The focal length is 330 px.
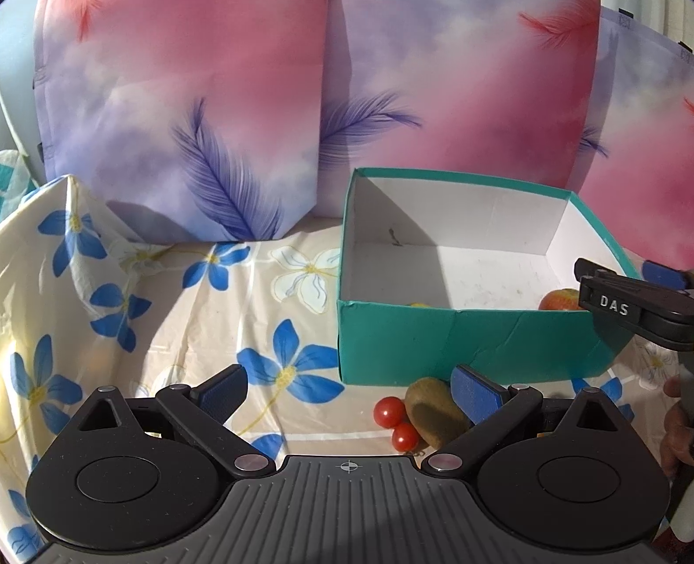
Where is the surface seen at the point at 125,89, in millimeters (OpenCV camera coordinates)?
(-270, -236, 282)

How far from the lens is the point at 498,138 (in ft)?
1.210

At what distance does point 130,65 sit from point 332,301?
383 millimetres

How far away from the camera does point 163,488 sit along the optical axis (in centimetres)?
4.6

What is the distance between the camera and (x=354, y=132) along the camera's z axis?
1.260 feet

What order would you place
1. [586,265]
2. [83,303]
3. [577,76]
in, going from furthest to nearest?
1. [577,76]
2. [83,303]
3. [586,265]

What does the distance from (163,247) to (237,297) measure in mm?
157

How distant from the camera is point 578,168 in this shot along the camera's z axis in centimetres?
43.2

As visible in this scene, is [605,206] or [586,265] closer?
[586,265]

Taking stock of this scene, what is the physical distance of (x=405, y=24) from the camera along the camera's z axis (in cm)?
29.2

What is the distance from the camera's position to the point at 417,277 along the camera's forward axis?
1.242 ft

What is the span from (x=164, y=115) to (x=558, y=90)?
505 millimetres

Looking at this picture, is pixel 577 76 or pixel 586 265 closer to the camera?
pixel 586 265

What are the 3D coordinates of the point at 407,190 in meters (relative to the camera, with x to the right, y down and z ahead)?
(0.070, -0.106, 0.369)

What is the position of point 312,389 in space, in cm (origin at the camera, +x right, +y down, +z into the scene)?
(-3.0, 9.4, 27.9)

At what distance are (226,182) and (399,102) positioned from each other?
237mm

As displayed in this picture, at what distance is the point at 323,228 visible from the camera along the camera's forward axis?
0.446m

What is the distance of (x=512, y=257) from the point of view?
1.329ft

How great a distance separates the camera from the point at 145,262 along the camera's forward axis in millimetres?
390

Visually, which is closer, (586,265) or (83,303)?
(586,265)

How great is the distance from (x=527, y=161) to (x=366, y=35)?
0.895ft

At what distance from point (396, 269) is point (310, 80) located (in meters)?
0.248

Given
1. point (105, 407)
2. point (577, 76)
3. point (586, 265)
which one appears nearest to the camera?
point (105, 407)
